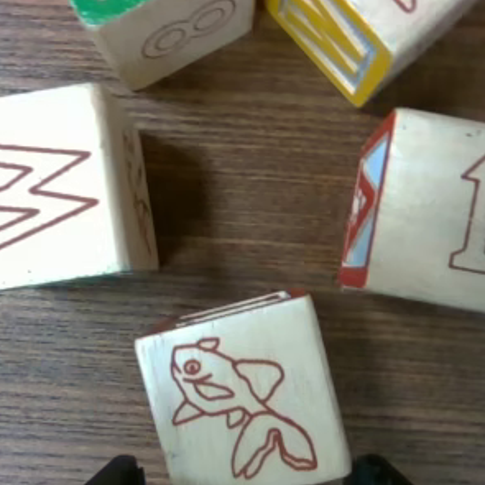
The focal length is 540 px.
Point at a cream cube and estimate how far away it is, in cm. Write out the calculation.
Position in the image: (38, 152)
Edges: (27, 94), (56, 281)
Size in the image = √((56 − 27)² + (281 − 94)²) = 189 px
Real size ≈ 2.9 cm
Depth = focal length × real size / size in the image = 540 × 2.9 / 189 = 8.3 cm
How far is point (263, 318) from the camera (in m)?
0.086
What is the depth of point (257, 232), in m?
0.115
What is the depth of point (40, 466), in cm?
11.8
